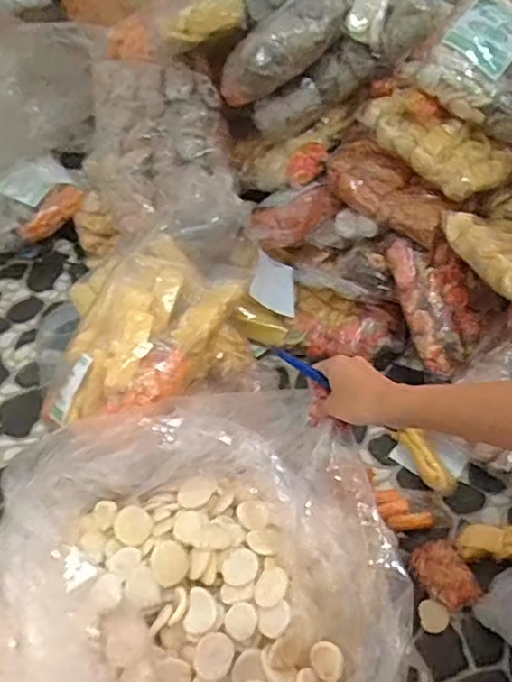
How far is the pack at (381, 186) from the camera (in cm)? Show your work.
Edges: (328, 156), (441, 234)
Real span ≈ 20.0 cm
Span in pixels = sqrt((441 - 328)^2 + (234 - 156)^2) = 137 px
Focal length ≈ 600 px
Depth = focal length * real span / span in pixels = 600 * 20.0 / 137 = 87.6 cm
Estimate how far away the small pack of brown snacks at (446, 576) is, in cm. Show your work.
Edges: (423, 543), (468, 606)
Real span ≈ 9.2 cm
Span in pixels = sqrt((468 - 423)^2 + (606 - 543)^2) = 77 px
Depth = focal length * real span / span in pixels = 600 * 9.2 / 77 = 71.7 cm
